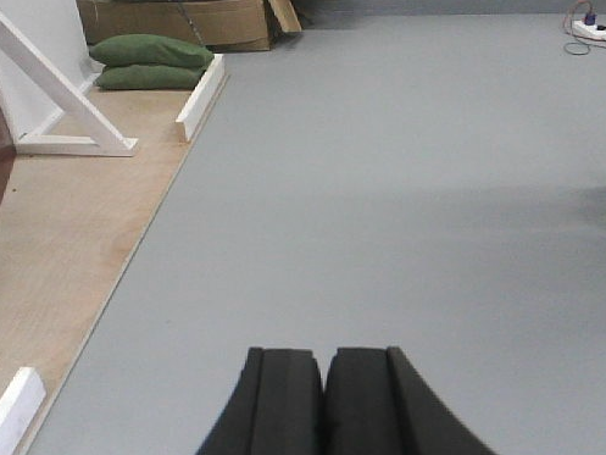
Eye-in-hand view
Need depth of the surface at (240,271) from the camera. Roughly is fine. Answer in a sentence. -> The photo places the surface at (240,271) at a depth of 1.6m.
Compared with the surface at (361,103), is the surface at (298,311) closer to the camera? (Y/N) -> Y
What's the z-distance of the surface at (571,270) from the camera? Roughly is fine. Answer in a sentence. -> The z-distance from the camera to the surface at (571,270) is 1.5m.
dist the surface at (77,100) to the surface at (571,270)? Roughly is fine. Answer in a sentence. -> The surface at (77,100) and the surface at (571,270) sit about 1.6m from each other.
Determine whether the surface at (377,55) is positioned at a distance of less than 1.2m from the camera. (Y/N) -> N
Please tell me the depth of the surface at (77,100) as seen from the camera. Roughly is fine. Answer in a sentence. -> The camera is separated from the surface at (77,100) by 2.0m.
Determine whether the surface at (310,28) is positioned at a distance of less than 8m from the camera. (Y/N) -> Y
